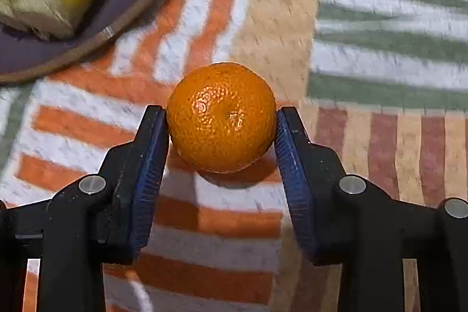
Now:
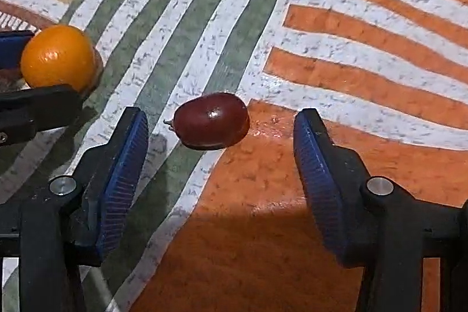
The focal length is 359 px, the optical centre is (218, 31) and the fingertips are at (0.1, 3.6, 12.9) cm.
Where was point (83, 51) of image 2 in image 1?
out of view
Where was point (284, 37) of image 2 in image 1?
[14, 189]
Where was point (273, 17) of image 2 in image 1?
[7, 167]
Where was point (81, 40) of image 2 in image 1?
out of view
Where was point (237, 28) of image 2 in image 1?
out of view
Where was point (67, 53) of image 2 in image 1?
out of view
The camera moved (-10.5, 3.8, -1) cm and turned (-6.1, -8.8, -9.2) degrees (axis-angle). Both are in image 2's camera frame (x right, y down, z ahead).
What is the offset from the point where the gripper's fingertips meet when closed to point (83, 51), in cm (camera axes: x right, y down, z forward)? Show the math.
In image 1: out of view, so can't triangulate
Depth ≈ 14.3 cm
Right of the camera ≈ -5.6 cm
Down from the camera ≈ 0.9 cm
Offset = (right, down, depth) − fingertips = (-5.6, 0.9, 14.3) − (0.1, 3.6, 12.9) = (-5.7, -2.7, 1.4) cm
Between the fingers? no
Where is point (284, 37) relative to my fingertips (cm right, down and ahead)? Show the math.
In image 1: (14, 189)
Lens distortion: too large to triangulate
Depth ≈ 15.4 cm
Right of the camera = (x − centre x) × depth ÷ focal length = (284 − 218) × 15.4 ÷ 359 = 2.8 cm
Down from the camera = (y − centre y) × depth ÷ focal length = (37 − 31) × 15.4 ÷ 359 = 0.3 cm
Offset = (right, down, depth) − fingertips = (2.8, 0.3, 15.4) − (0.1, 3.6, 12.9) = (2.7, -3.3, 2.5) cm
Between the fingers? no
